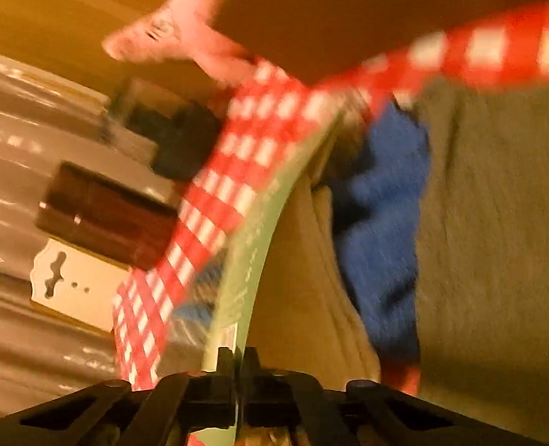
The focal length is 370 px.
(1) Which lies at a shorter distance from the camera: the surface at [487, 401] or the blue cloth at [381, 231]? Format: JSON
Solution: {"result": "surface at [487, 401]"}
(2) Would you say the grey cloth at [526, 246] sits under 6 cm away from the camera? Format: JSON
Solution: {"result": false}
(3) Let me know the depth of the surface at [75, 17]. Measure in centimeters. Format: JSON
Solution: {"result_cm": 47.8}
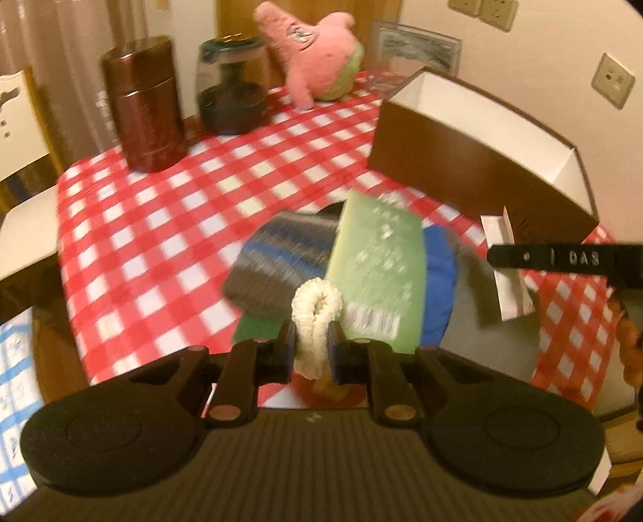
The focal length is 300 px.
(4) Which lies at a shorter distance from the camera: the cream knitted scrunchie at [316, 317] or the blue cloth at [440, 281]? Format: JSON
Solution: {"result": "cream knitted scrunchie"}
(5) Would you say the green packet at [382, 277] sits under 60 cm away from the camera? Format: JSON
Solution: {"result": true}
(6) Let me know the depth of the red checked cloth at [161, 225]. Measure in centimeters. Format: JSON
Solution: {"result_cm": 34.3}
